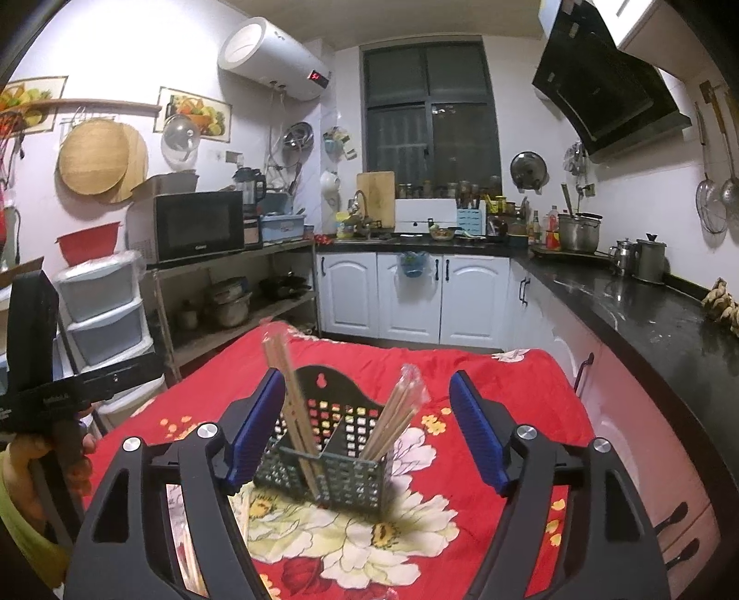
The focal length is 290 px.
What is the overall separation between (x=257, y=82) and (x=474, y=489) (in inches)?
93.68

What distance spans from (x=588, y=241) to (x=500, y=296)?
672 mm

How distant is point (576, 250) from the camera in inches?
40.09

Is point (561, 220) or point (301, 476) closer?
point (301, 476)

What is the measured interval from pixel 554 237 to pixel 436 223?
3.072 feet

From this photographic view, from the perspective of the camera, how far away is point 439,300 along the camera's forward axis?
1.716 metres

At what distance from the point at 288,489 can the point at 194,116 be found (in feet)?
5.898

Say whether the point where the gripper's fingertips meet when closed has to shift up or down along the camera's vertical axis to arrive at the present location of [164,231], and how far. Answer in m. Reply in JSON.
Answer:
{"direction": "up", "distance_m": 0.305}

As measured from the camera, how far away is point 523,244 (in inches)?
65.07

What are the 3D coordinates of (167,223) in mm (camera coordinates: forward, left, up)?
(841, 746, 299)

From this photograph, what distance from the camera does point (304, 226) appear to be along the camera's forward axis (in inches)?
74.57

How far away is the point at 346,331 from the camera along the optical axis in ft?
6.585

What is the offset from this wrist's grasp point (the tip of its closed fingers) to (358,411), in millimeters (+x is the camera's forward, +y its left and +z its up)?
(175, 11, -85)

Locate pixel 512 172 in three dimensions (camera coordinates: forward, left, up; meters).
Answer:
(1.772, -1.098, 0.984)

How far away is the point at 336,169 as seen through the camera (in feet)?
7.329

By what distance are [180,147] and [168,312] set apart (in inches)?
34.07

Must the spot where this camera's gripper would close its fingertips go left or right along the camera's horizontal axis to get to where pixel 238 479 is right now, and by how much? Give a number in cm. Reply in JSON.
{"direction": "left", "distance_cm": 3.8}

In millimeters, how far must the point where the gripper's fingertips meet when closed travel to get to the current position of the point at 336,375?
179

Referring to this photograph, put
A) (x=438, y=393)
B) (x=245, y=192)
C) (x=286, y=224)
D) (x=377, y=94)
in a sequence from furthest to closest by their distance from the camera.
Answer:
(x=377, y=94) → (x=286, y=224) → (x=245, y=192) → (x=438, y=393)

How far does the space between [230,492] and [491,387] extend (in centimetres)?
51.2

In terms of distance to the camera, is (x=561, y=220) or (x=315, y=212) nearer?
(x=561, y=220)

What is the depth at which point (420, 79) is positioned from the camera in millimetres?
1912

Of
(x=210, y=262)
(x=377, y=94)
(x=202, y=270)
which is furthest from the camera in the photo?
(x=377, y=94)

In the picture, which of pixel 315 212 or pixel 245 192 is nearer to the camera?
pixel 245 192

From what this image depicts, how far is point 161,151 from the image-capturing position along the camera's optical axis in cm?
101.8

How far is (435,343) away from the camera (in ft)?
5.944

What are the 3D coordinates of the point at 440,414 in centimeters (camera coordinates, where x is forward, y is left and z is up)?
(42.5, -12.0, -18.1)
